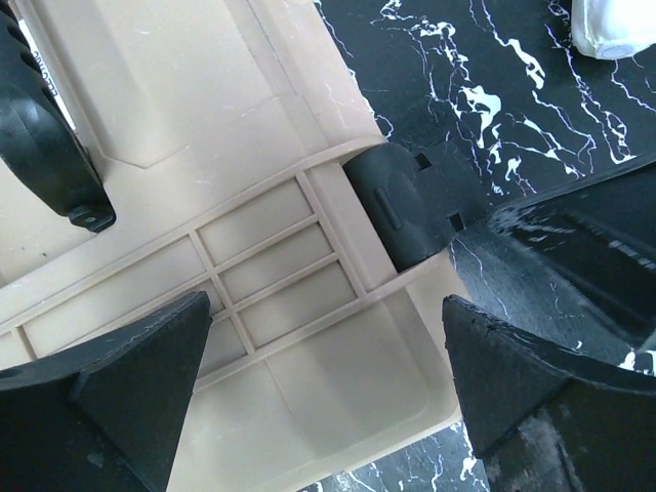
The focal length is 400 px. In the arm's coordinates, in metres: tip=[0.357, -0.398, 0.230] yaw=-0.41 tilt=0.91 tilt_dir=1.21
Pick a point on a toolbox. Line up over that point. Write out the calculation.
Toolbox: pixel (205, 123)
Where the gripper would land: (324, 301)
Offset right in the image ~ -0.047 m
Offset up in the image ~ 0.069 m
Image right, in the arm's axes = (cos(yaw), sin(yaw)) = (cos(-0.41), sin(-0.41)) = (0.917, -0.399)
Image up, in the arm's axes = (-sin(yaw), cos(yaw)) = (0.399, 0.917)
Move = offset right * image right + offset up * image up = -0.047 * (0.917, -0.399) + 0.069 * (0.399, 0.917) = (-0.016, 0.082) m
Goal = tip + move = (0.357, -0.398) + (-0.016, 0.082) = (0.341, -0.316) m
Length of the move = sqrt((-0.016)**2 + 0.082**2) = 0.084 m
Already lined up (within 0.02 m)? 0.084 >= 0.02, so no
